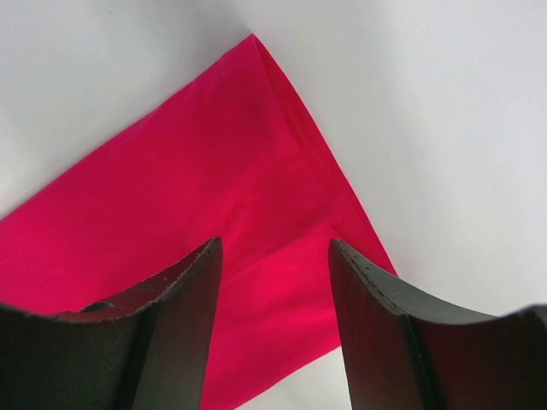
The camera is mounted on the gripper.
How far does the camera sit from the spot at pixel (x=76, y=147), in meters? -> Roughly 0.208 m
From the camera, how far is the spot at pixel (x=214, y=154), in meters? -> Roughly 0.205 m
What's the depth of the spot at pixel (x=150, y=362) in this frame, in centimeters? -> Roughly 6.7 cm
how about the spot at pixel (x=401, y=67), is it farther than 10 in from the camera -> No
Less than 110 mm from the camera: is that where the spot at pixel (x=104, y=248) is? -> No
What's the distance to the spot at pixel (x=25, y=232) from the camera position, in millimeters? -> Roughly 223 mm
